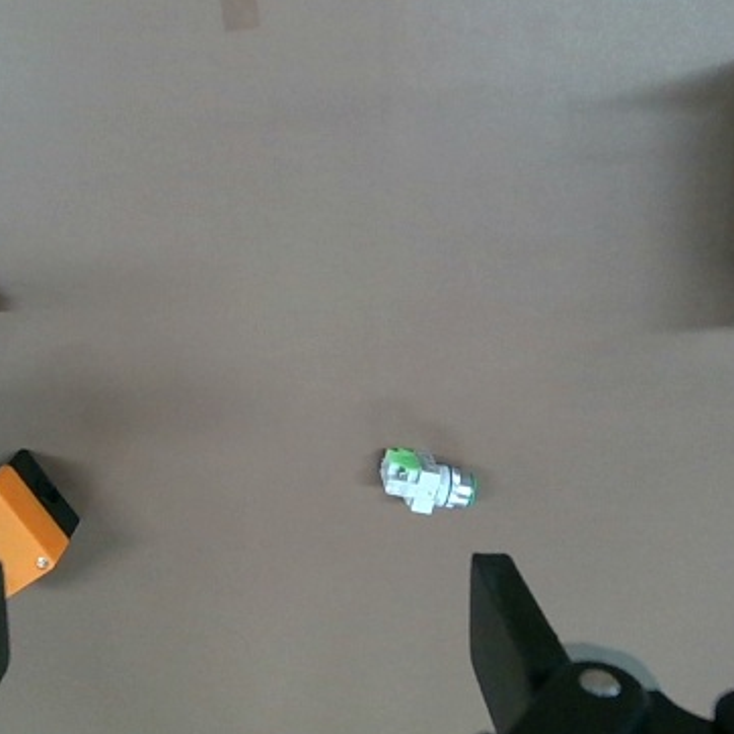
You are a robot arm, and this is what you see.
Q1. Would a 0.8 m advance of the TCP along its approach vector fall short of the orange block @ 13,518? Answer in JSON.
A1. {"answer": false}

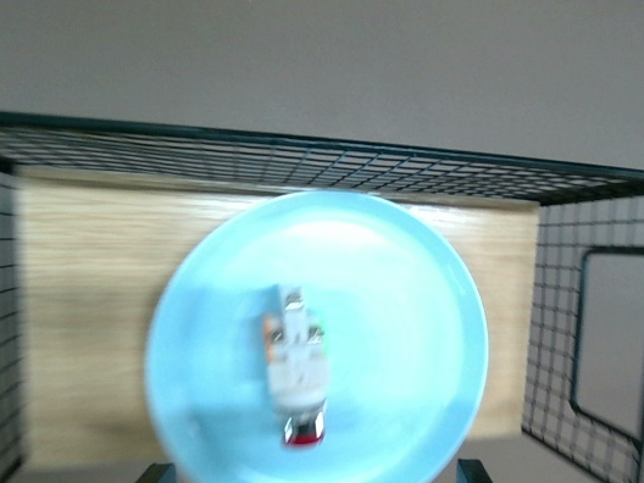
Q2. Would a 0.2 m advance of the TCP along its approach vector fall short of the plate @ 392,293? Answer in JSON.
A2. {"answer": false}

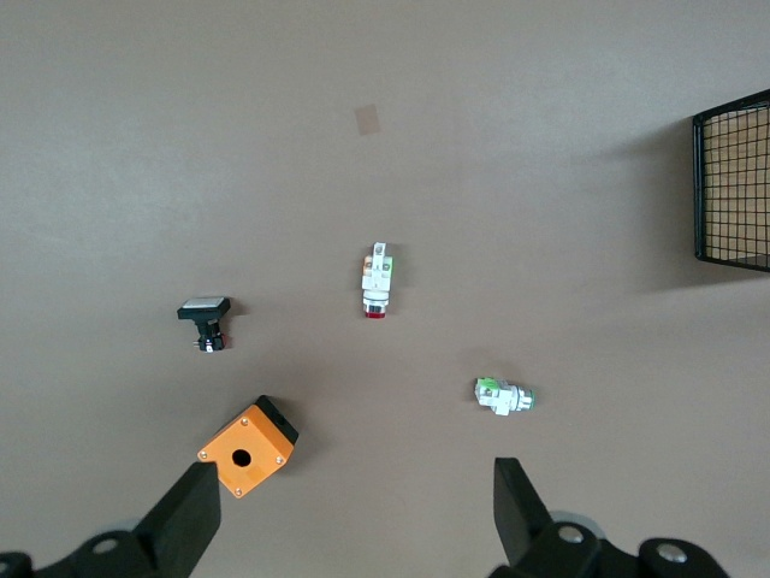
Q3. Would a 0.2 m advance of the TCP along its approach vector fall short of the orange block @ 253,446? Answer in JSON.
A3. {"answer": true}

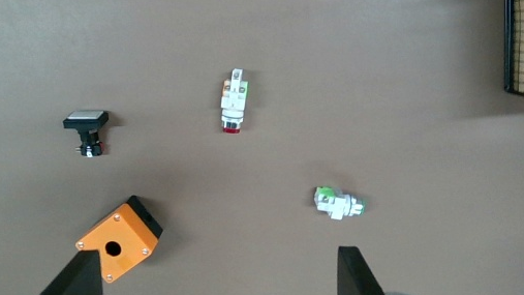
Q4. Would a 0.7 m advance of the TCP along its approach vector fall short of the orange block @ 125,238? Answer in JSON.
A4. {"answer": false}

